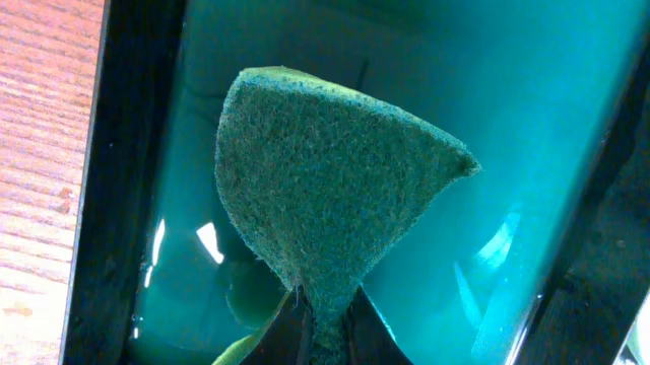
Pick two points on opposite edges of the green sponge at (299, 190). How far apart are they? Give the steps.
Physical span ≈ 5.3 cm
Opposite edges: (217, 133), (386, 251)
Span in the image = √((386 − 217)² + (251 − 133)²) = 206 px
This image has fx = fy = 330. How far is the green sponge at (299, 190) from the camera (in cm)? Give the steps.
Distance = focal length × physical span ÷ span in the image = 330 × 5.3 ÷ 206 = 8.5 cm
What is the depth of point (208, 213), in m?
0.128
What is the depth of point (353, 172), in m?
0.079
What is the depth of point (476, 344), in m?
0.158
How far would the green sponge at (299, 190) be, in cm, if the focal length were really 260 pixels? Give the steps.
Distance = focal length × physical span ÷ span in the image = 260 × 5.3 ÷ 206 = 6.7 cm
